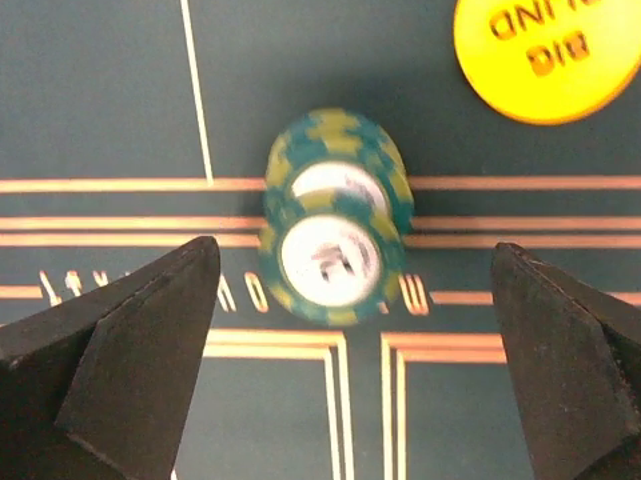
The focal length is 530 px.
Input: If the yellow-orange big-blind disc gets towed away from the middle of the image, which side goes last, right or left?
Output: Left.
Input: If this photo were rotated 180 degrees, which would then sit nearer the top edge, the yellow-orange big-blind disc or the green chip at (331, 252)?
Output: The green chip.
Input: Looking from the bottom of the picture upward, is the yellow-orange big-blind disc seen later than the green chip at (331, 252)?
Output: Yes.
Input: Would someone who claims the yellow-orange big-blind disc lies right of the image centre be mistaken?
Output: No.
